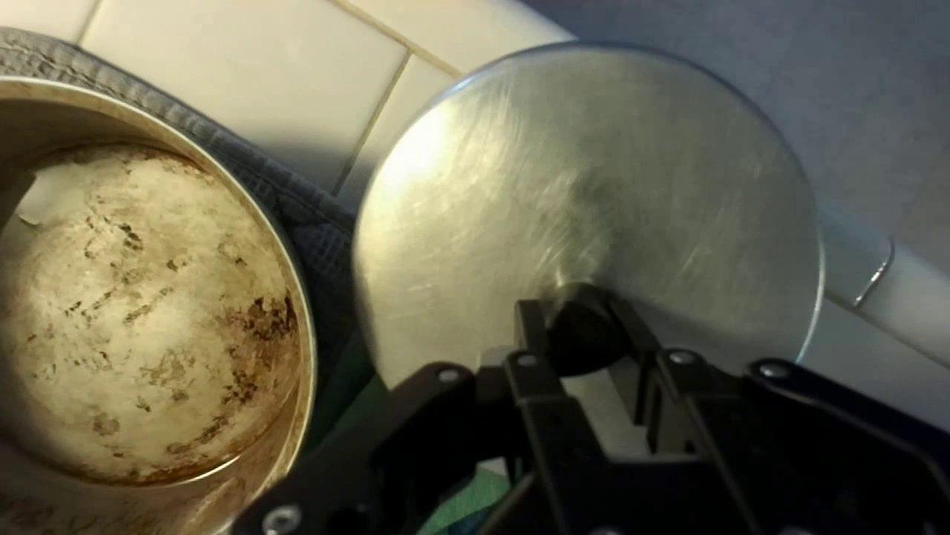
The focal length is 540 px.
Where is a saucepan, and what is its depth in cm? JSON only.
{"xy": [159, 340], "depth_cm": 22.0}
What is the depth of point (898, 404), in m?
0.272
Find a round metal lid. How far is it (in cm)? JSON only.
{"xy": [591, 168], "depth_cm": 15.9}
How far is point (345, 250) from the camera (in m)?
0.225
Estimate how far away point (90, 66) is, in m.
0.211
